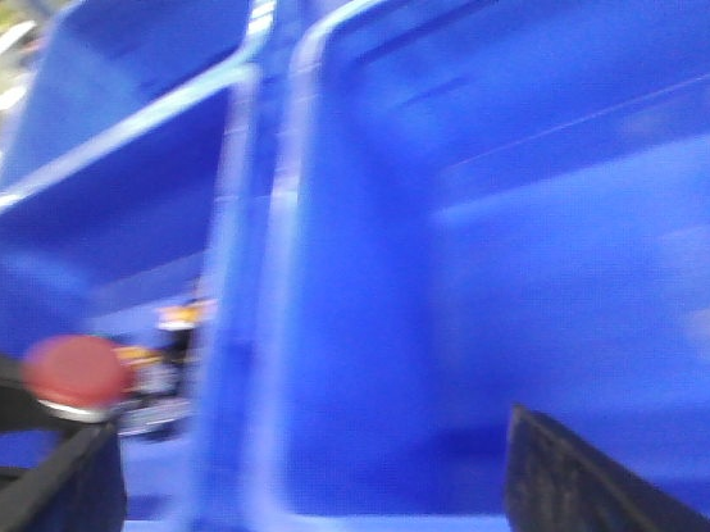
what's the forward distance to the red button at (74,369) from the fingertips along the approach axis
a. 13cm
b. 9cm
a
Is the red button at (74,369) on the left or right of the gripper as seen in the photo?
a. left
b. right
a
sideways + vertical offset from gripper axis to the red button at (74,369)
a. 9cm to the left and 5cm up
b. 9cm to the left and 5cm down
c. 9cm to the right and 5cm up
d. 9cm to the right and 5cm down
b
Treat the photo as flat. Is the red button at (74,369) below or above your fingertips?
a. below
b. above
b
